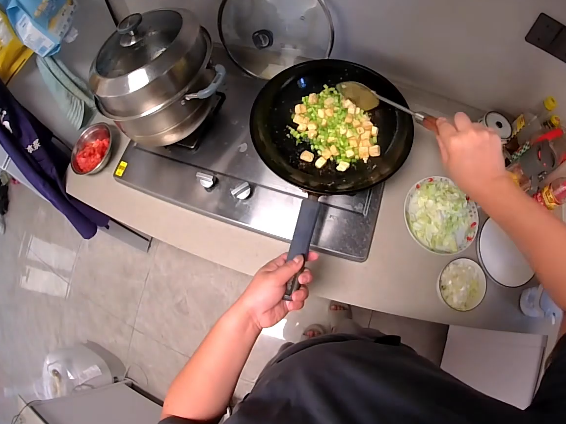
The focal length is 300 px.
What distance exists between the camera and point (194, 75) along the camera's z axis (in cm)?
55.2

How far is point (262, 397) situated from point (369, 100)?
2.124ft

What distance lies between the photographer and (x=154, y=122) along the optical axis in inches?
23.79

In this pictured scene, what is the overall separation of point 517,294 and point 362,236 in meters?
0.441

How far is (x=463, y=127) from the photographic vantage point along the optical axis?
328mm

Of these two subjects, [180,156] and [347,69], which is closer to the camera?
[347,69]

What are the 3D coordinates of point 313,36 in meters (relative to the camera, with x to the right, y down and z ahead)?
(0.059, -0.456, 0.691)

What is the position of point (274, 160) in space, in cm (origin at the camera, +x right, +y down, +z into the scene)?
(-1.6, -9.6, 56.6)

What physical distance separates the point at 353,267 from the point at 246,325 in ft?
1.026

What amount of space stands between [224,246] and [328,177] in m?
0.281

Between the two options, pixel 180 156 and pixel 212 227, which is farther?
pixel 180 156

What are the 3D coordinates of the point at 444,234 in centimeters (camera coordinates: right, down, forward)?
(36.1, 5.5, 60.9)

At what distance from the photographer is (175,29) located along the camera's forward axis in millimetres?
487

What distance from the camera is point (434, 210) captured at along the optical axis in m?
0.603

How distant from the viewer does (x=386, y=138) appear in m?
0.643

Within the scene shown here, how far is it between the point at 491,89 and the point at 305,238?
70.6 cm

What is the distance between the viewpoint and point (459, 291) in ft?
1.745

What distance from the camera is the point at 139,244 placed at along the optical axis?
1.515 metres

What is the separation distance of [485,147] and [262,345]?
4.767 ft

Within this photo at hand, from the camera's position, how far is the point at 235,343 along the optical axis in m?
0.400
